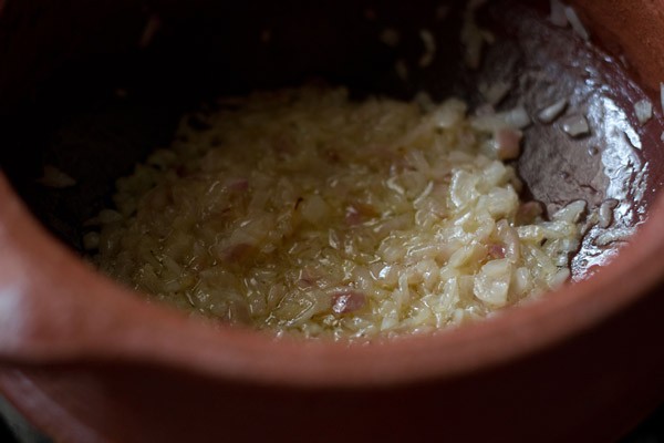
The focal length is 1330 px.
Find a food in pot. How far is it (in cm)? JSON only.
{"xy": [338, 215], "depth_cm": 36.6}
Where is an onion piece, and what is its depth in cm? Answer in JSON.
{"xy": [502, 120], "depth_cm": 39.1}
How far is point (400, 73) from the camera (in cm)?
40.5
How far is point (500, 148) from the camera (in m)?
0.381
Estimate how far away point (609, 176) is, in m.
0.365
